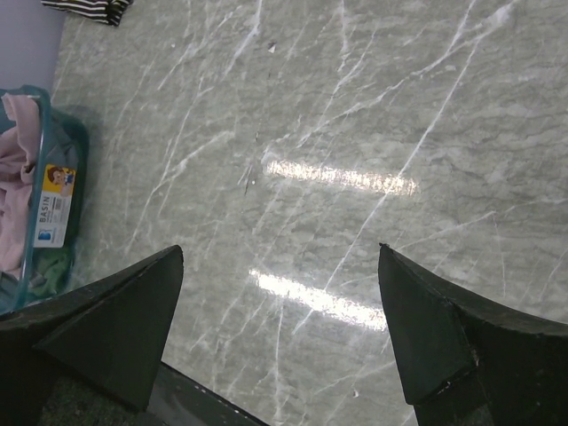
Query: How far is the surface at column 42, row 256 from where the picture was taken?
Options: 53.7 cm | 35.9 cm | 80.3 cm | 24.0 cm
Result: 53.7 cm
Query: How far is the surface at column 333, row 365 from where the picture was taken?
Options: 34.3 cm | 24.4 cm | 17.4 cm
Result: 34.3 cm
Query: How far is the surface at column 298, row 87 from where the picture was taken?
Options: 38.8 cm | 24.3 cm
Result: 38.8 cm
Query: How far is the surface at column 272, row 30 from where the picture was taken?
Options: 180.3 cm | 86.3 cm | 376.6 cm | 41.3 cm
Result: 41.3 cm
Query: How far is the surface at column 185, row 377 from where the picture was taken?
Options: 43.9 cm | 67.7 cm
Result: 43.9 cm
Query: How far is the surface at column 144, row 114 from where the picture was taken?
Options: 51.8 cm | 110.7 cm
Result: 51.8 cm
